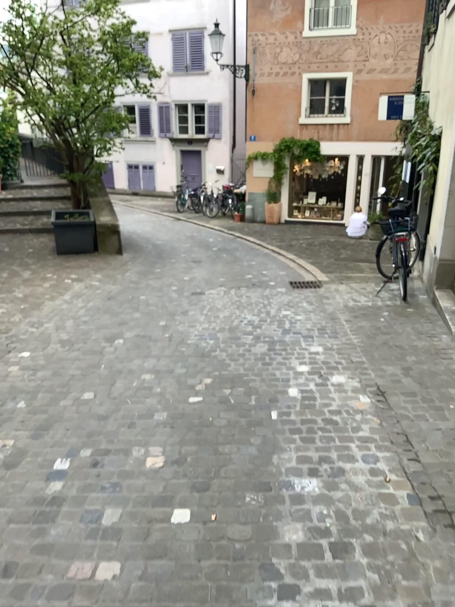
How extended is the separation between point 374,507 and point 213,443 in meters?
0.93

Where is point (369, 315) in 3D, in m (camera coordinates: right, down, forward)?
(1.40, 0.18, 4.99)

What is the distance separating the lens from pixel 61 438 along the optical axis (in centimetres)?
292

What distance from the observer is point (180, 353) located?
4172 millimetres

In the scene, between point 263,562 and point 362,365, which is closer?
point 263,562

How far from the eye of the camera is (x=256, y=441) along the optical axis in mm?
2838

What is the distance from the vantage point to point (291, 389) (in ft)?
11.4

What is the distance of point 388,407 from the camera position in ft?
10.4

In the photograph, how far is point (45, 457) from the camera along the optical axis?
2.72 m

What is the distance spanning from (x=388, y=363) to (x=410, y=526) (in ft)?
6.07

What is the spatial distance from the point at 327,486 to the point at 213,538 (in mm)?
628

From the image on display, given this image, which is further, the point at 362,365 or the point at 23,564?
the point at 362,365

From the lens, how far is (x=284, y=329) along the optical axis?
469 centimetres

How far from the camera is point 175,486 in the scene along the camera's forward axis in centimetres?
245

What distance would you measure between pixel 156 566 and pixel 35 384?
2054 mm

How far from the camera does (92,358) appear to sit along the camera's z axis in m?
4.10

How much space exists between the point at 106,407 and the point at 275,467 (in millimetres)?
1236

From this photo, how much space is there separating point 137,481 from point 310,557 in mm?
928

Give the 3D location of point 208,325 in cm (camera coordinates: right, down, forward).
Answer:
(-17, 27, 484)

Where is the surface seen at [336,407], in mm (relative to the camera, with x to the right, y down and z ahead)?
(689, 695, 3189)
